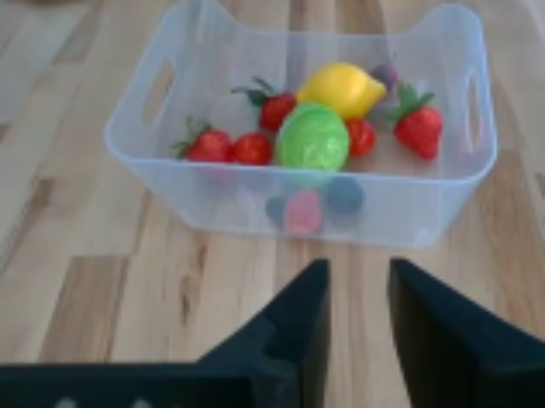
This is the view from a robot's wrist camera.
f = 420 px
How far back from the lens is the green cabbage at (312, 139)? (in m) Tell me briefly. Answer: 0.251 m, roughly.
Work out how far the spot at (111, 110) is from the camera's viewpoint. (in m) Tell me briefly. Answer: Estimated at 0.358 m.
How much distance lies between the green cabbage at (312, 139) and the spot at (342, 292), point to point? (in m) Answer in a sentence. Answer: I'd say 0.093 m.
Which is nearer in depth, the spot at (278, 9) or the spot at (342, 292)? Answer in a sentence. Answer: The spot at (342, 292) is in front.
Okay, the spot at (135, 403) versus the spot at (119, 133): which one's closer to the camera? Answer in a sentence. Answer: That's the spot at (135, 403).
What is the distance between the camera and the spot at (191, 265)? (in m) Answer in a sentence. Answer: The depth is 0.269 m.
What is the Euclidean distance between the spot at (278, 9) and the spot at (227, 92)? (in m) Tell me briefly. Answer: roughly 0.119 m
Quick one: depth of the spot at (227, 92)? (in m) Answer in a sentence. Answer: The camera is 0.348 m from the spot at (227, 92).
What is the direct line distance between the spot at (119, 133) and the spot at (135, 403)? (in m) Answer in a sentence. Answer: My estimate is 0.220 m.
